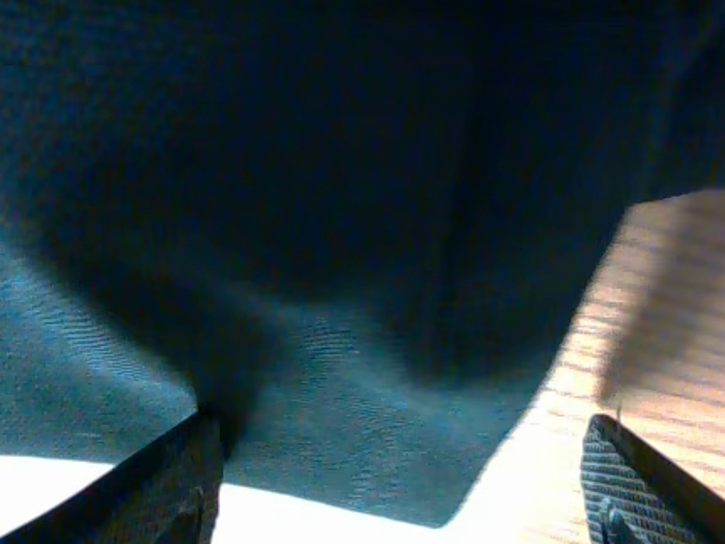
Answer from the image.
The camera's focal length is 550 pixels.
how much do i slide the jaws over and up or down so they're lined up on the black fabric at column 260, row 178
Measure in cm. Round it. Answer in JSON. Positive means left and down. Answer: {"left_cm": 2, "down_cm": -5}
